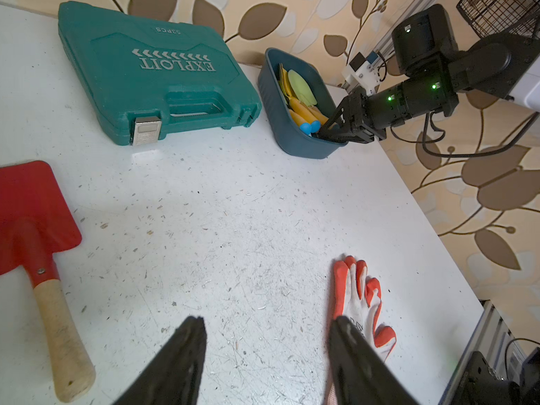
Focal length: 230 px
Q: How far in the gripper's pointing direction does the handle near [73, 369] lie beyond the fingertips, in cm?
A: ~3.2 cm.
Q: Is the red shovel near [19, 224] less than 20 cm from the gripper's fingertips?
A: Nope.
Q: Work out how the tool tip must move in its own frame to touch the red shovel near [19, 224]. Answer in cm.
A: Left 22.7 cm / down 3.0 cm / forward 11.6 cm.
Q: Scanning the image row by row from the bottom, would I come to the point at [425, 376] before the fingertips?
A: Yep.
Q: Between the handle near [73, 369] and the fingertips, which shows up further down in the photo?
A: The handle near [73, 369].
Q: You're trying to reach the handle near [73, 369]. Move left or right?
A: Left.
